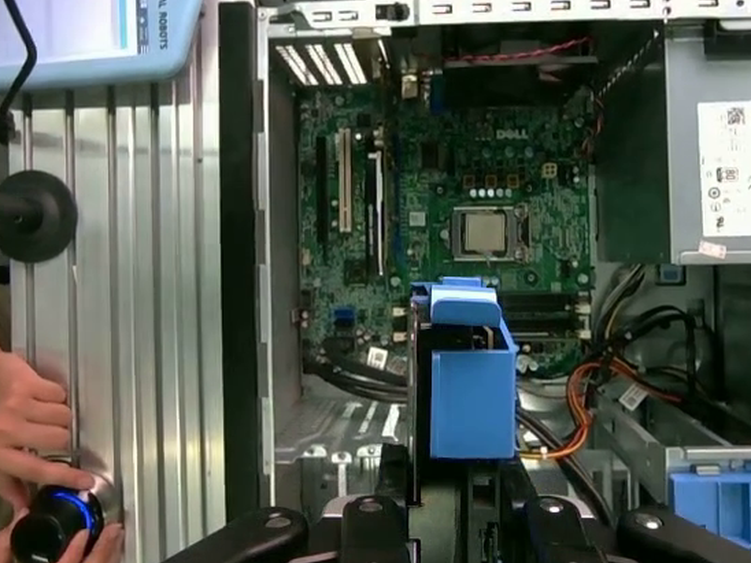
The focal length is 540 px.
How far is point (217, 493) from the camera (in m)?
0.479
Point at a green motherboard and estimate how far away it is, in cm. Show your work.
Location: (415, 192)
Endpoints: (301, 227), (591, 235)
Apparent size = sqrt((591 - 301)^2 + (235 - 227)^2) = 290 px
Real size: about 24.4 cm
Depth = focal length * real size / apparent size = 540 * 24.4 / 290 = 45.4 cm
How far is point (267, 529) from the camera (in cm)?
10.0
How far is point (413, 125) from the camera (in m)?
0.459
